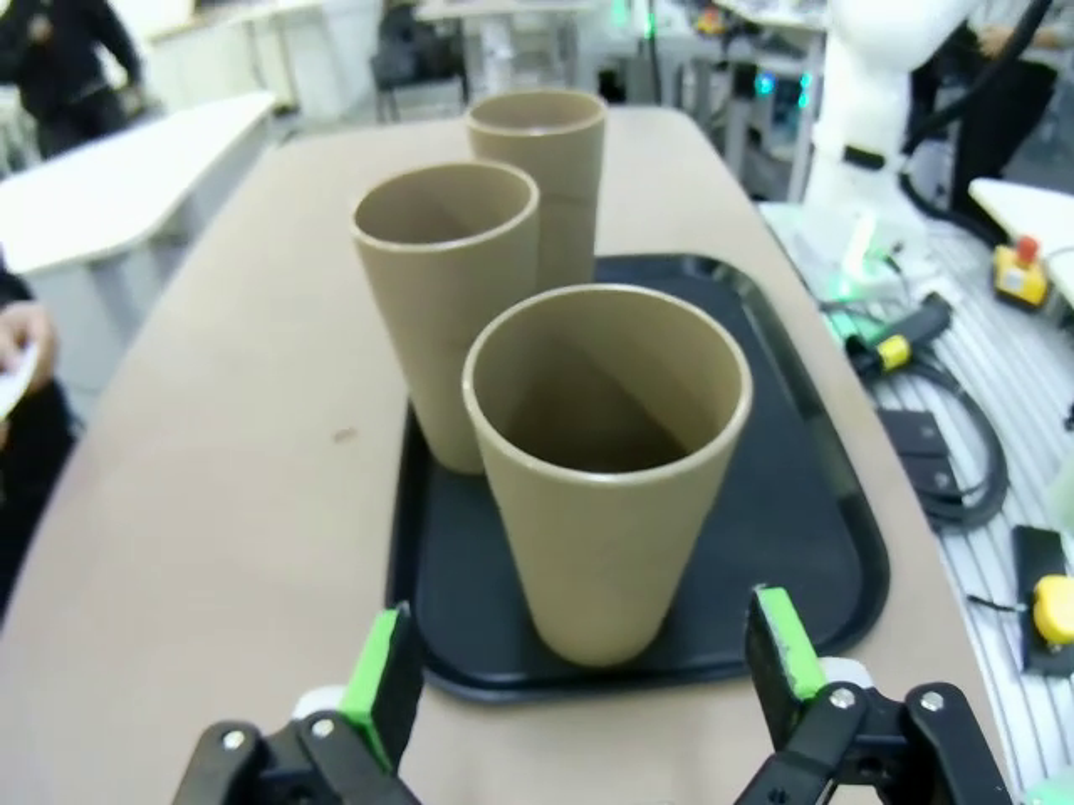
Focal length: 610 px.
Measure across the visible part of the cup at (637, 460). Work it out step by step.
True span ≈ 7.7 cm
Edge pixels: (497, 503), (743, 428)
Span in pixels = sqrt((743 - 497)^2 + (503 - 428)^2) = 257 px
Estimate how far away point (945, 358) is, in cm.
61.2
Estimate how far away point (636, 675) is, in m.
0.266
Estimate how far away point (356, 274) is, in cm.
51.3
